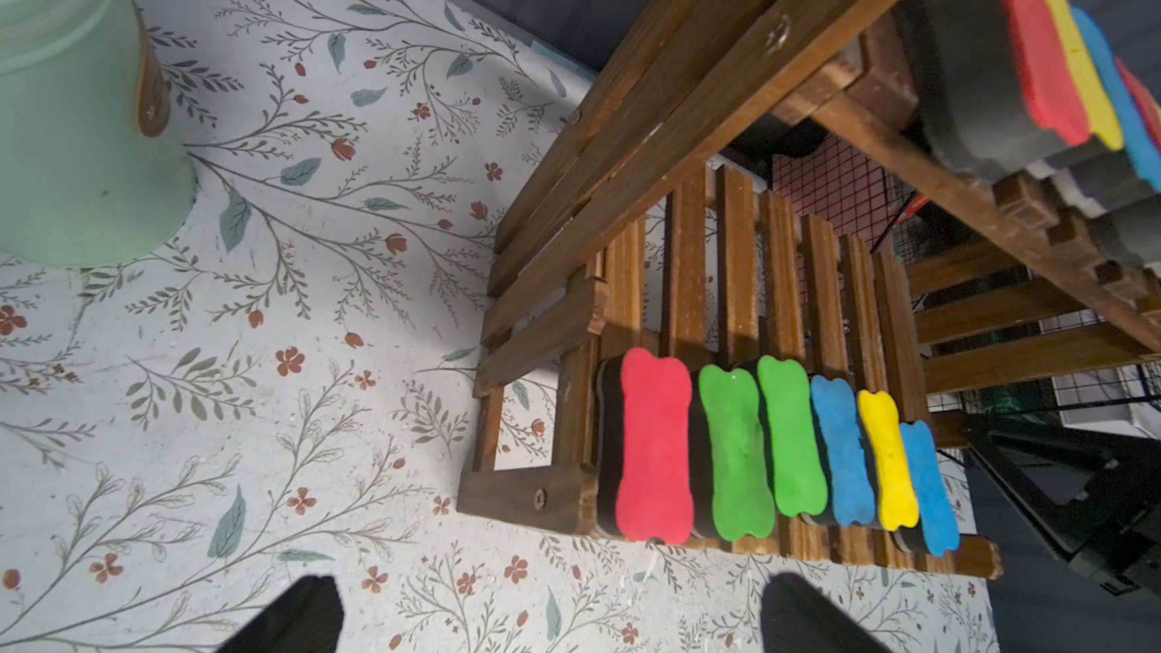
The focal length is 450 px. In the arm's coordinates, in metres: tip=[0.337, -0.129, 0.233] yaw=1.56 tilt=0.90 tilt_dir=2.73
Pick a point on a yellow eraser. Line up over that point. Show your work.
Yellow eraser: at (898, 502)
Where the gripper would land: (389, 538)
Gap right in the picture ~ 0.237 m
Gap up in the picture ~ 0.019 m
Picture right, in the arm's axes = (cos(yaw), sin(yaw)) = (cos(1.56), sin(1.56)) = (0.011, 1.000)
Picture up, in the arm's axes = (-sin(yaw), cos(yaw)) = (-1.000, 0.011)
Move = gap right * picture right + gap up * picture up = 0.237 * (0.011, 1.000) + 0.019 * (-1.000, 0.011) = (-0.016, 0.237) m
New position = tip + move = (0.337, -0.129) + (-0.016, 0.237) = (0.321, 0.108) m
Distance to move = sqrt((-0.016)**2 + 0.237**2) = 0.238 m
Lined up before moving (within 0.02 m)? 0.238 >= 0.02, so no
